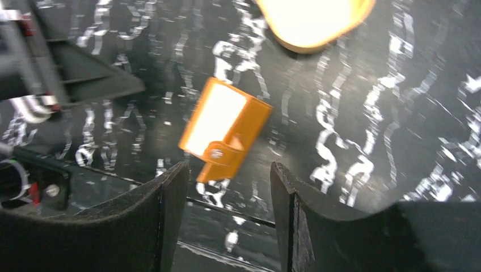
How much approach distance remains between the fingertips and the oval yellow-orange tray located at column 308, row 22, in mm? 195 millimeters.
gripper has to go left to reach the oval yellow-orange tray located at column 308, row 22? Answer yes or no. No.
